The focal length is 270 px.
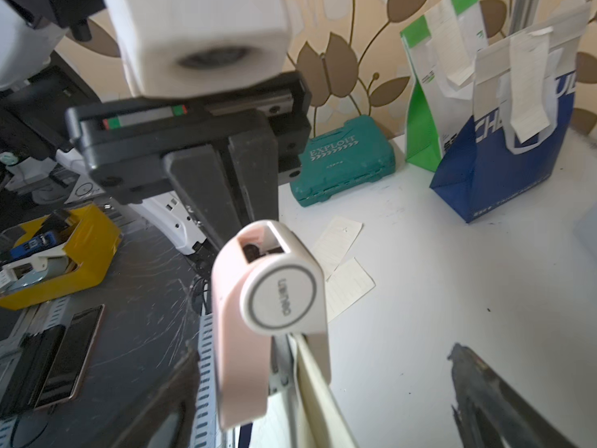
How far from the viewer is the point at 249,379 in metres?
0.095

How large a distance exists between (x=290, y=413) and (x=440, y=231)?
468 millimetres

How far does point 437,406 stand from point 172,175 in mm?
403

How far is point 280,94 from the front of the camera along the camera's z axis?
151 mm

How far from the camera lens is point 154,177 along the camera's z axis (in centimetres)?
13.6

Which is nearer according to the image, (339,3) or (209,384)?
(209,384)

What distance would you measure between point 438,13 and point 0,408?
1.024 m

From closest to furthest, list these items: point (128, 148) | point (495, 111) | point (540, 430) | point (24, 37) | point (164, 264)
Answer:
point (540, 430) → point (128, 148) → point (24, 37) → point (495, 111) → point (164, 264)

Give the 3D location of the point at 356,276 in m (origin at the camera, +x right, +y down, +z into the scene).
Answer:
(0.108, 0.087, 0.492)

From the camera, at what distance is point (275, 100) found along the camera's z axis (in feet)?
0.492

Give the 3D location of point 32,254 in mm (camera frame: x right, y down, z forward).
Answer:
(-609, 63, 685)

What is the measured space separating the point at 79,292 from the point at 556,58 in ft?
3.320

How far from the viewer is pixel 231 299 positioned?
83mm

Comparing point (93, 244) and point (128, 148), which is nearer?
point (128, 148)

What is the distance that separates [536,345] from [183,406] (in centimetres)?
44.4

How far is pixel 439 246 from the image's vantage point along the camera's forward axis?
470 mm

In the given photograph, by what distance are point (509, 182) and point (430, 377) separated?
1.040ft

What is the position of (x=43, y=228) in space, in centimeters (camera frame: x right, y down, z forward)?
(-64.1, 0.7, 74.6)

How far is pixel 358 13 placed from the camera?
54.6 centimetres

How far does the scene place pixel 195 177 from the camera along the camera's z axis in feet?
0.422

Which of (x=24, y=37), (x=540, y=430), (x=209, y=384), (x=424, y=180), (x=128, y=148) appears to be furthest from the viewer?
(x=424, y=180)

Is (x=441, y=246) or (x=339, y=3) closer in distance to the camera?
(x=441, y=246)

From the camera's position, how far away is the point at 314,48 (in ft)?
1.919
